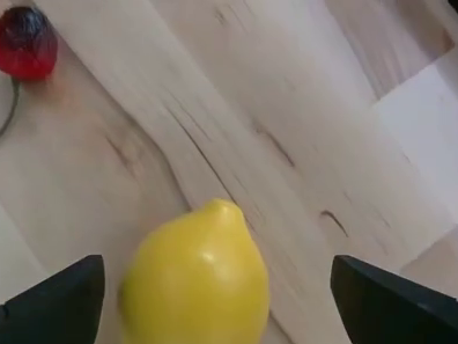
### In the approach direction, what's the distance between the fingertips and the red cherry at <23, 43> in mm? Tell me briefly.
39 millimetres along the approach axis.

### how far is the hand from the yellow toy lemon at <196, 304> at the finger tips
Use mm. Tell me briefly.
14 millimetres away.

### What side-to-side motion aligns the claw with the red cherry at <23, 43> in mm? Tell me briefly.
67 millimetres to the left.

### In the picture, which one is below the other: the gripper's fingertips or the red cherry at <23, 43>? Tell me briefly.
The gripper's fingertips appear below the red cherry at <23, 43> in the picture.

